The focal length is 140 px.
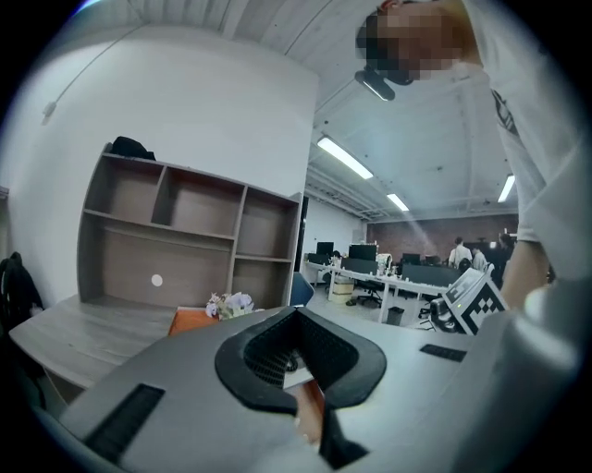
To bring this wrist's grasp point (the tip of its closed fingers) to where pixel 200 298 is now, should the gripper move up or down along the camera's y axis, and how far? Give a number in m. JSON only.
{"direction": "down", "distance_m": 0.223}

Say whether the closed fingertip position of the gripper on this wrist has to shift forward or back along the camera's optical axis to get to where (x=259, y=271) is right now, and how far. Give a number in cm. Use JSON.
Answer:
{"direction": "forward", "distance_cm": 56.6}

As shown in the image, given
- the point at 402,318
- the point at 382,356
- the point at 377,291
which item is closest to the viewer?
the point at 382,356

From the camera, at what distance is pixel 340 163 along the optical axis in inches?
103.16

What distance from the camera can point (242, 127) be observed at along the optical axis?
61.0 cm

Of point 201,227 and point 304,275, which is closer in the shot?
point 201,227

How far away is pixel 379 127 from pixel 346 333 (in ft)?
8.35

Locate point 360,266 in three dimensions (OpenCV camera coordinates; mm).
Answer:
(1206, 556, 2479)

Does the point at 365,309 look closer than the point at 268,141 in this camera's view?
No

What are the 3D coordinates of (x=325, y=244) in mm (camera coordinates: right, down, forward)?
(754, 188, 3638)

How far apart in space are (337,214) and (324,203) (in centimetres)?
69.7

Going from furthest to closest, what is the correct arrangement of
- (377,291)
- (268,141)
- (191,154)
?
1. (377,291)
2. (268,141)
3. (191,154)

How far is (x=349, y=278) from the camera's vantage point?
9.820ft

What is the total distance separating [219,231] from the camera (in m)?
0.58

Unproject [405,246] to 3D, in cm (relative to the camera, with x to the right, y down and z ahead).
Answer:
(394.6, 32.3, 429.7)

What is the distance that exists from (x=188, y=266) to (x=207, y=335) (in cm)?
61.3

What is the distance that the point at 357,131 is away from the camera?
1.76 meters

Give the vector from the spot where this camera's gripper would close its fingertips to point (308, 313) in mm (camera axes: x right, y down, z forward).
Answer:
(1, 3, -15)

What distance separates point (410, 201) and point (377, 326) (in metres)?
5.14

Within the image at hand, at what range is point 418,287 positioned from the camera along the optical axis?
1.54 meters

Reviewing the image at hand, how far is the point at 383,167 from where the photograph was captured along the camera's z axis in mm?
2471

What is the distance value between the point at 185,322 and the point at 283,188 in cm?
72.7

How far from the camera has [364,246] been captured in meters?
2.55

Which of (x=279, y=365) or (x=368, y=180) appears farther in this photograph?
(x=368, y=180)

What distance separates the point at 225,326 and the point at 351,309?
314.2 centimetres

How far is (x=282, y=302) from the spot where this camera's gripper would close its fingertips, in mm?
601

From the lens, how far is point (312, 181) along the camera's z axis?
3.62m
